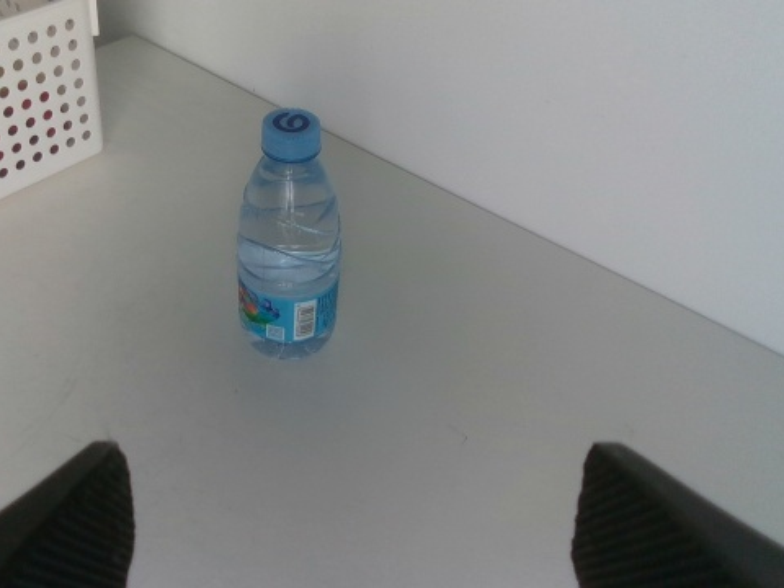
side-to-side offset of the blue cap from fingertips
Measure in millimetres. Roughly is fine.
Approximately 23mm to the left.
Would the hand remain short of the bottle following a 690mm forward move along its axis?
no
Given the gripper's current pointing direction, how far ahead of the fingertips is the blue cap? Measure in millimetres. Roughly is fine.
310mm ahead.
gripper to the bottle: go left or go right?
Pretty sure it's left.
In the hand cam, gripper up or down to aim squarely at the blue cap?
Shift up.
